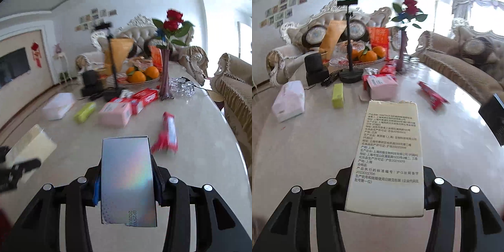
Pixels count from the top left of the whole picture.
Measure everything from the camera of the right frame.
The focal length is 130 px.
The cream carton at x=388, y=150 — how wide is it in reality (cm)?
Around 4.3 centimetres
